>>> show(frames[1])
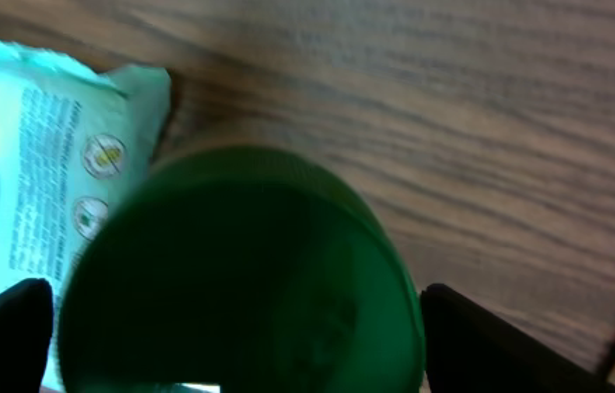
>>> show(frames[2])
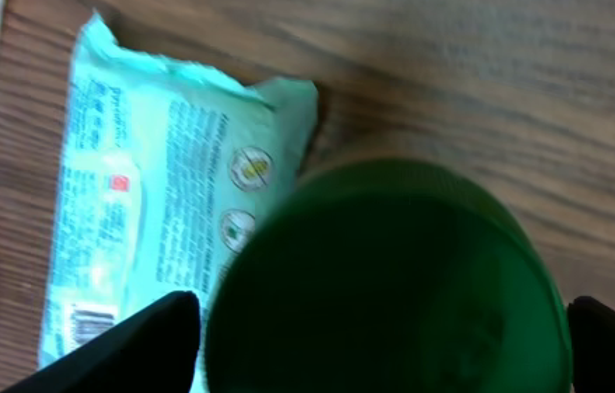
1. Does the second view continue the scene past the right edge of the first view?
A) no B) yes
A
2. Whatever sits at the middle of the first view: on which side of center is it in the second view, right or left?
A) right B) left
A
